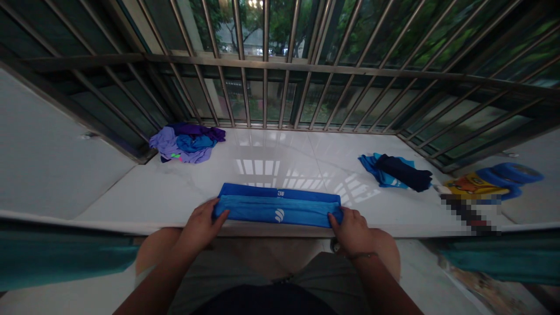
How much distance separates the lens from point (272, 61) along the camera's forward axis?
0.572 m

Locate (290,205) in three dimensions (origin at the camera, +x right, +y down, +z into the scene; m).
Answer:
(0.051, 0.243, 0.475)

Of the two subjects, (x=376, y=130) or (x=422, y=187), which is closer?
(x=422, y=187)

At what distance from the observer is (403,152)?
3.013 feet

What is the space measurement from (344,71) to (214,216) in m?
0.906

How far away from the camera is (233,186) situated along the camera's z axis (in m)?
0.516

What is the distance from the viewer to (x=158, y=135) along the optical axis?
64.0cm

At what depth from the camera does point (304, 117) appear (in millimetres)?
1186

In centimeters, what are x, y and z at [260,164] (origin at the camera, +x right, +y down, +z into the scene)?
(-15.3, 15.3, 135.3)

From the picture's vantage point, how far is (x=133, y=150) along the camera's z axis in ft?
1.927

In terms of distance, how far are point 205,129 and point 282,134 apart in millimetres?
488

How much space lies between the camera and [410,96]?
747mm

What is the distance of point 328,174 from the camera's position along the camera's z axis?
1316 millimetres

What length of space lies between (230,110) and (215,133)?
20.1 cm

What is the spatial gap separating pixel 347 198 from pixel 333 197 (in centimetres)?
133.1

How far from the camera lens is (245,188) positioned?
51.2 centimetres

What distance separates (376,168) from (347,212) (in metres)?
0.339

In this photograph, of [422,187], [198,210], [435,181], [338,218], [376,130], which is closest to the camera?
[198,210]

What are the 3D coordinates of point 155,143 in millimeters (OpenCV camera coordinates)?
(-556, -58, 626)

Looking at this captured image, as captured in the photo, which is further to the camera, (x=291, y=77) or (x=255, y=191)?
(x=291, y=77)

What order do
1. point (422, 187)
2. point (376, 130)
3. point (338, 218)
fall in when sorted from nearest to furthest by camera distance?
point (338, 218), point (422, 187), point (376, 130)

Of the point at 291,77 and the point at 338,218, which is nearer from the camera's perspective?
the point at 338,218

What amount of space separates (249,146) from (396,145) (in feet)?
3.451
